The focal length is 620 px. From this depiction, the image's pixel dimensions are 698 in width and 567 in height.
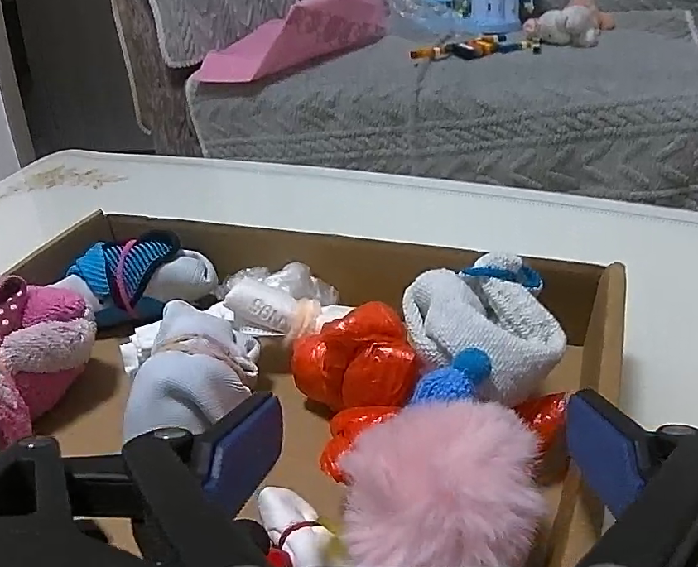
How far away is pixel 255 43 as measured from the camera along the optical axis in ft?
4.460

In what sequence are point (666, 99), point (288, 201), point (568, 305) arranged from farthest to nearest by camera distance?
1. point (666, 99)
2. point (288, 201)
3. point (568, 305)

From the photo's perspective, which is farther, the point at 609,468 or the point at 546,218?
the point at 546,218

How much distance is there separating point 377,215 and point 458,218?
0.057 m

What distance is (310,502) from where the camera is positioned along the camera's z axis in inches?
8.88

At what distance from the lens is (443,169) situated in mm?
1124

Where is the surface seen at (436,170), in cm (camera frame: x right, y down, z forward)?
(16.2, -21.0, 113.0)

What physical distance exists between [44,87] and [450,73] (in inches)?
78.62

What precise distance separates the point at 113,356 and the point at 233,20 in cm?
133.9

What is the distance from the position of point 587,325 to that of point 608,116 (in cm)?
77.9

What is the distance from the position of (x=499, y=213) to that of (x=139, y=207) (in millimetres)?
304

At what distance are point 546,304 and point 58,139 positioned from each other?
2659 mm

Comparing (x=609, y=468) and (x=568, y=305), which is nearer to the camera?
(x=609, y=468)

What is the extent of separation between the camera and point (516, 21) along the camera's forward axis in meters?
1.301

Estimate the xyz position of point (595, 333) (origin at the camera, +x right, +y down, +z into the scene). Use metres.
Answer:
(0.098, 0.021, 0.233)

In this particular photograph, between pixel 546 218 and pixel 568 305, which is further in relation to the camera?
pixel 546 218

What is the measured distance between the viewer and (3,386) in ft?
0.760

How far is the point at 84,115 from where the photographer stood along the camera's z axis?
91.44 inches

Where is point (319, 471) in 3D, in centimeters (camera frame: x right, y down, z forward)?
(-1.3, 7.5, 23.8)

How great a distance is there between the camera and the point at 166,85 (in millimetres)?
1406

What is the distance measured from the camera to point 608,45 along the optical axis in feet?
3.593

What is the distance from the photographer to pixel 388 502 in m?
0.160

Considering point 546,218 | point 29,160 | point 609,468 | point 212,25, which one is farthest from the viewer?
point 29,160
